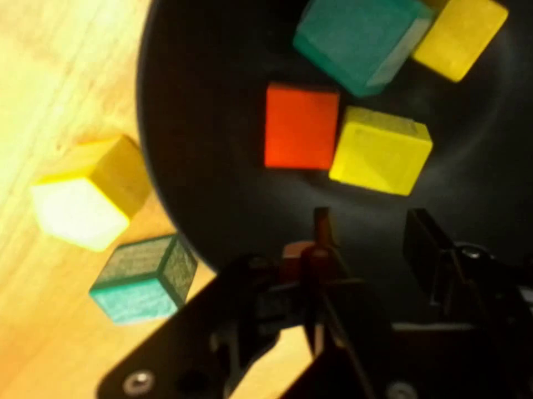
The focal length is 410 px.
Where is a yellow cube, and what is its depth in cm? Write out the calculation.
Location: (381, 149)
Opposite edges: (338, 142), (424, 162)
Size in the image = √((424 − 338)² + (162 − 142)²) = 88 px
Physical size ≈ 3.5 cm
Distance = focal length × physical size / size in the image = 410 × 3.5 / 88 = 16.3 cm
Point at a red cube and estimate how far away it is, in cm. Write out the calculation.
Location: (301, 127)
Opposite edges: (299, 169), (303, 89)
Size in the image = √((303 − 299)² + (169 − 89)²) = 80 px
Physical size ≈ 3.1 cm
Distance = focal length × physical size / size in the image = 410 × 3.1 / 80 = 15.9 cm
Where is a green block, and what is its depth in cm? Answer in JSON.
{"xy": [359, 38], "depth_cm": 12.9}
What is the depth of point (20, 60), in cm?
17.4
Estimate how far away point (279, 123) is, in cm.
15.7
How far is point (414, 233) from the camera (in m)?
0.166
